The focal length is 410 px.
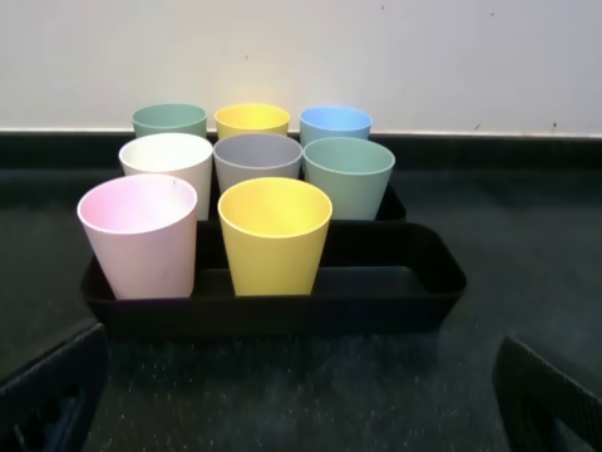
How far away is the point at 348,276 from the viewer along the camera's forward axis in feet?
1.175

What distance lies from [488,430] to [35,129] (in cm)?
58.3

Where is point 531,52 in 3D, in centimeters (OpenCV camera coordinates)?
(29.5, -22.3, 53.5)

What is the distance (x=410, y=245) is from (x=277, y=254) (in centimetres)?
14.9

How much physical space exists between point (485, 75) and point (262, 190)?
0.396 m

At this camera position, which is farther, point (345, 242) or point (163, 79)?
point (163, 79)

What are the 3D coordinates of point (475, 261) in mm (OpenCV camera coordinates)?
(166, 34, 396)

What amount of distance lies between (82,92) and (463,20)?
48.2 centimetres

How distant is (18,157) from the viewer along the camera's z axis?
50.7 cm

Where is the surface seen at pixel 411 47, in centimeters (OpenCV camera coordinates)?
(13.8, -22.3, 51.4)

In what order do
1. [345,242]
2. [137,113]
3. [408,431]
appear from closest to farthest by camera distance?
[408,431] → [345,242] → [137,113]

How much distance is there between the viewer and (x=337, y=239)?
350 mm

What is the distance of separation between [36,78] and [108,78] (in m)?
0.087

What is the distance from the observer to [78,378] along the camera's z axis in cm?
8.3

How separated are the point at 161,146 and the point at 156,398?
0.706 feet

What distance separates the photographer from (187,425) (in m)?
0.237

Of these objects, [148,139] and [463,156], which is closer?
[148,139]

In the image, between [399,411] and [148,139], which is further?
[148,139]

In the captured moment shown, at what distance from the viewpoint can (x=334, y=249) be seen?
354 mm

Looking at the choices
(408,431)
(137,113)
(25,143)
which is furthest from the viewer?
(25,143)

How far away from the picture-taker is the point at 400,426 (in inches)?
9.72

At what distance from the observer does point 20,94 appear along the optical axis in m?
0.489

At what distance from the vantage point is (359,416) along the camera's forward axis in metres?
0.250
